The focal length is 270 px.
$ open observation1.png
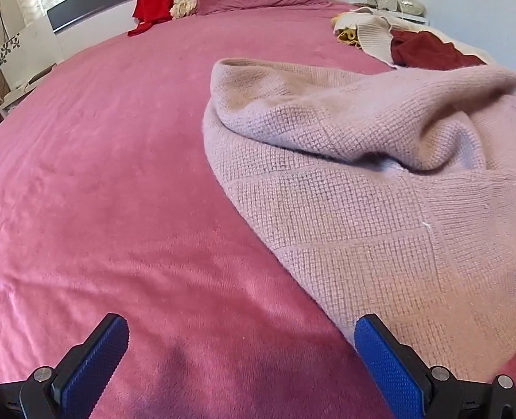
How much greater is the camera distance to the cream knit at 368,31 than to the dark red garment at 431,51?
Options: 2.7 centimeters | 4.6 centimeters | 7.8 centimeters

7.8 centimeters

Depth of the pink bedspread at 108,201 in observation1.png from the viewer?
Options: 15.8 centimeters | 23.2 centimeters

23.2 centimeters

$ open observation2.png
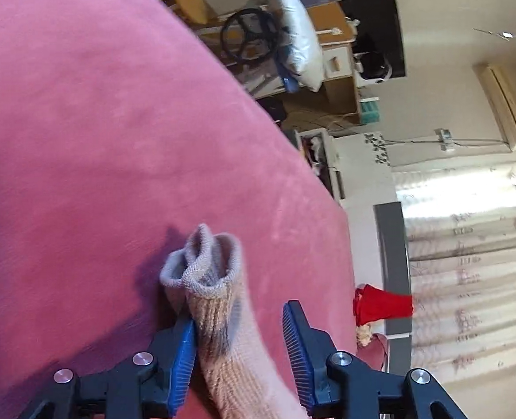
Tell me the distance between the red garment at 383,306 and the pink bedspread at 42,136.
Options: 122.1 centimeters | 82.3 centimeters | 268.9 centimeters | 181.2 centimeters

181.2 centimeters

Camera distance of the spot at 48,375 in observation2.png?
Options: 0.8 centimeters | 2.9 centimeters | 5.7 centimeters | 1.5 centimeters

5.7 centimeters

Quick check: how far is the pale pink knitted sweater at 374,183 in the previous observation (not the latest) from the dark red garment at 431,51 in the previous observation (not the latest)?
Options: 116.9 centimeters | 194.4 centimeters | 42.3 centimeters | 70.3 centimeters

42.3 centimeters

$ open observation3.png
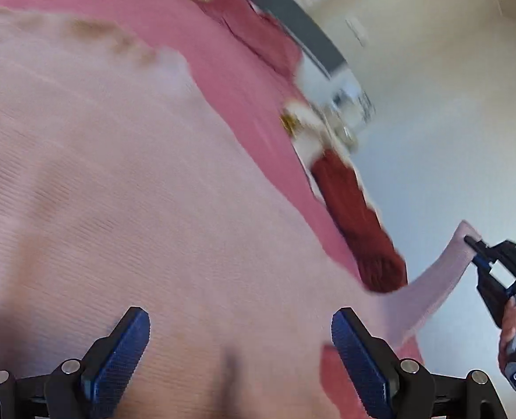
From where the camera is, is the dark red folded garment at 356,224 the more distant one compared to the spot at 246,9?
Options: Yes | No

No

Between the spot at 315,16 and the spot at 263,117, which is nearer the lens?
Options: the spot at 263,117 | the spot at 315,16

the spot at 263,117

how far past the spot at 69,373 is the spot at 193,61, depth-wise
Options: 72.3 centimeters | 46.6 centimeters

46.6 centimeters

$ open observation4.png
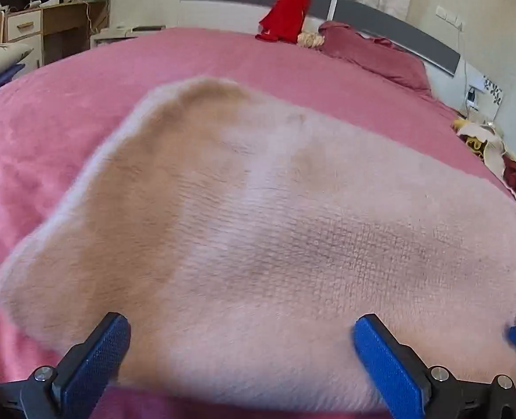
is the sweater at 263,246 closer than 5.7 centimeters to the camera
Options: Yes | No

No

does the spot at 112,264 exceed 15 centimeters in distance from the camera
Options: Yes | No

No

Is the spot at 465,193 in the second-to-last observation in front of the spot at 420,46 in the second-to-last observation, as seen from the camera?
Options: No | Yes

Yes

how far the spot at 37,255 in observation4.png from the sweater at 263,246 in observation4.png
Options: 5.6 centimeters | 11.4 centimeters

11.4 centimeters

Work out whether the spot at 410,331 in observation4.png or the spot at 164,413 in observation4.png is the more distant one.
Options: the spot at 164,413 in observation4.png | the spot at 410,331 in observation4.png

the spot at 410,331 in observation4.png

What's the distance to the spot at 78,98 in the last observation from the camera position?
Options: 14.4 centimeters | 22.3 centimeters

22.3 centimeters

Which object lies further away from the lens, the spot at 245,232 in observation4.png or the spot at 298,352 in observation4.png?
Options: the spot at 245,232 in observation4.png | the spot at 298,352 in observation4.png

the spot at 245,232 in observation4.png

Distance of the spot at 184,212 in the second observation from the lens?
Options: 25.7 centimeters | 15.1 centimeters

15.1 centimeters

